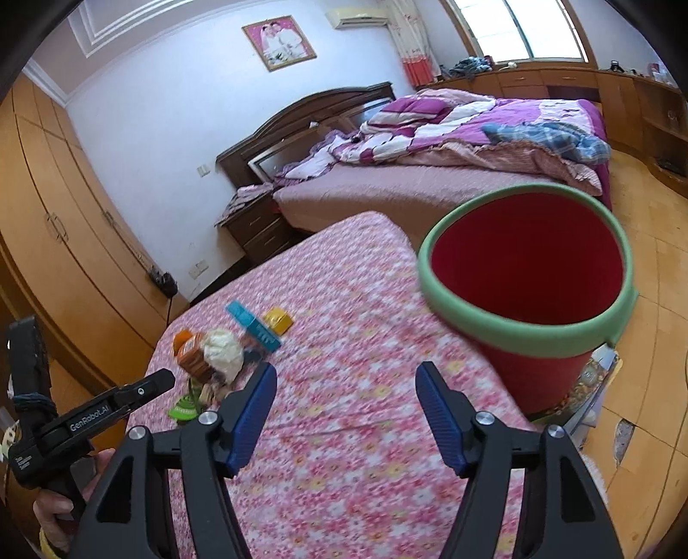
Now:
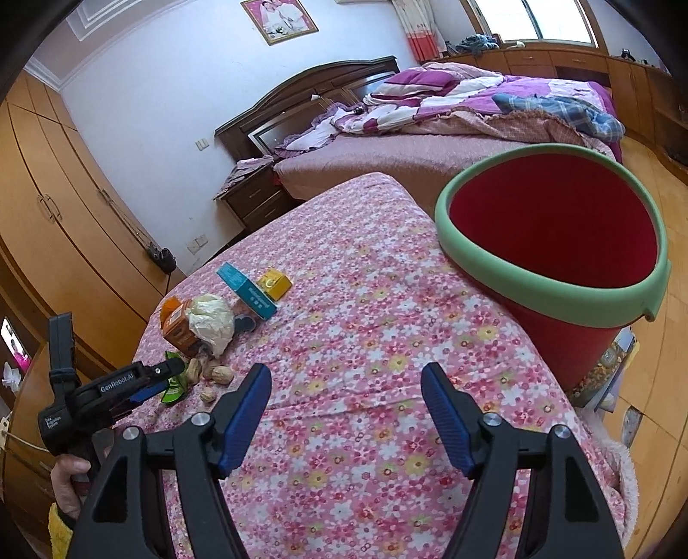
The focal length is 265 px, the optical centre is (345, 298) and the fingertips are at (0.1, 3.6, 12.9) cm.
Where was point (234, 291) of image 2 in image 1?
[243, 326]
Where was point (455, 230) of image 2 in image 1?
[433, 278]
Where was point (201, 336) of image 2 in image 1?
[215, 366]
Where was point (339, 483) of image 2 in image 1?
[334, 486]
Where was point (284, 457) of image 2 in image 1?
[289, 467]
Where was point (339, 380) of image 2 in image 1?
[334, 404]
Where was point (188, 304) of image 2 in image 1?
[200, 336]
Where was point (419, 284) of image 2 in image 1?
[401, 324]
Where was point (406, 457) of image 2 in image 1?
[388, 464]
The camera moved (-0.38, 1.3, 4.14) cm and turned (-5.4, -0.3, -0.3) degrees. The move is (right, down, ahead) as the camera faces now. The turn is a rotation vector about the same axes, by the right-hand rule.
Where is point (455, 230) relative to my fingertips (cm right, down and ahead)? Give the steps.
Match in image 1: (433, 278)
Lens distortion: too large to triangulate
Estimated depth ≈ 18.5 cm
Right of the camera ≈ 8.4 cm
Down from the camera ≈ -5.2 cm
Offset = (right, down, depth) - fingertips = (8.4, -5.2, 18.5) - (0.1, 3.6, 12.9) = (8.3, -8.8, 5.6) cm
Between the fingers? no
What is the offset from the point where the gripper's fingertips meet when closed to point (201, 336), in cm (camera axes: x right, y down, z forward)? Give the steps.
Match in image 1: (215, 366)
Lens distortion: large, but it has little effect on this depth
Without the rotation = (215, 366) rotated by (5.4, 0.3, 0.3) degrees = (219, 339)
Parallax in x = 219 - 201 = 18 px
Pixels from centre = 219 - 345 = -126 px
Depth = (focal length * move right - pixels from centre * move ahead) / parallax = (265 * (-0.38) - (-126) * 4.14) / 18 = (-100.7 - (-521.64)) / 18 = 420.94 / 18 = 23.4 cm
Right of the camera ≈ -14.2 cm
Down from the camera ≈ 3.8 cm
Offset = (right, down, depth) - fingertips = (-14.2, 3.8, 23.4) - (0.1, 3.6, 12.9) = (-14.3, 0.2, 10.5) cm
Between the fingers? no
